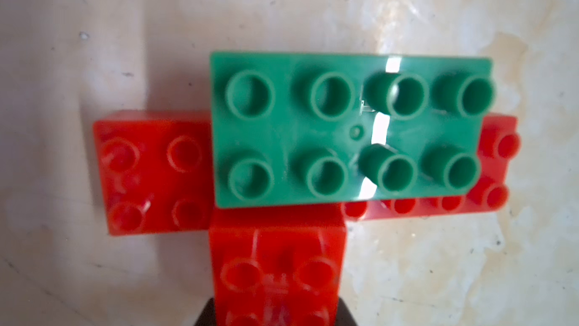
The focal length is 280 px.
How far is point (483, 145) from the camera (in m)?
0.092
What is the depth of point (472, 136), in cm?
6.8
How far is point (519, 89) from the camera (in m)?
0.108
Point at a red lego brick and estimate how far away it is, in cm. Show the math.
Position in the image: (279, 247)
Edge pixels: (216, 310), (336, 304)
Apparent size = √((336 - 216)² + (310 - 304)²) = 120 px
Real size ≈ 3.1 cm
Distance from the camera = focal length · real size / apparent size = 280 · 3.1 / 120 = 7.2 cm
